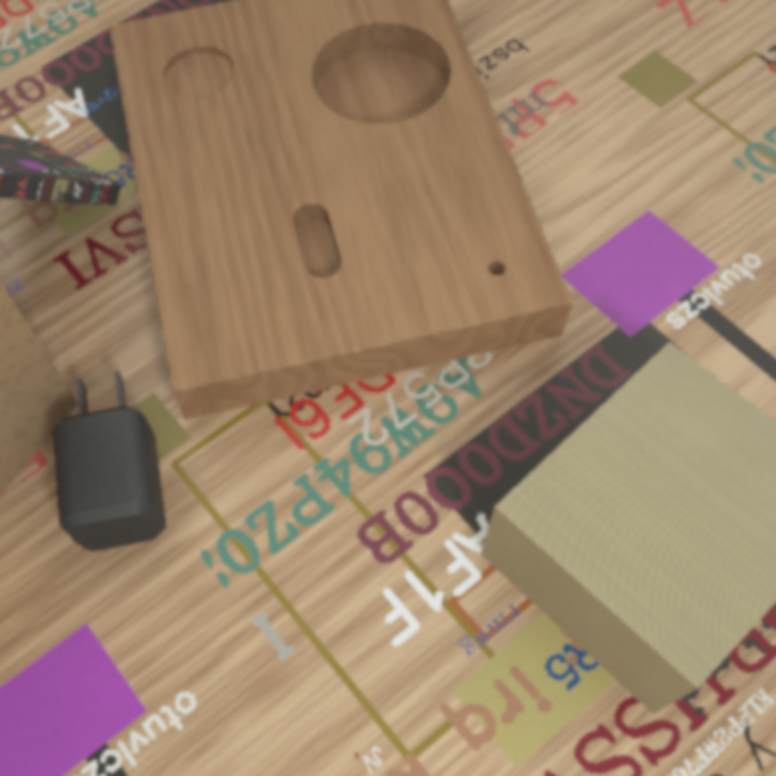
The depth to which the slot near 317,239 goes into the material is 0.8 centimeters.
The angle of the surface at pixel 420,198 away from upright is 90°.
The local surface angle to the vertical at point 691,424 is 90°.
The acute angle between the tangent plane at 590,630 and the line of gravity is 0°.
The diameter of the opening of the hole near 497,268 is 0.6 centimeters.
